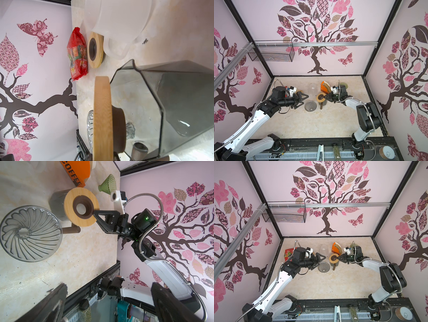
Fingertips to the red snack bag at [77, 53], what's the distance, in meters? 0.428
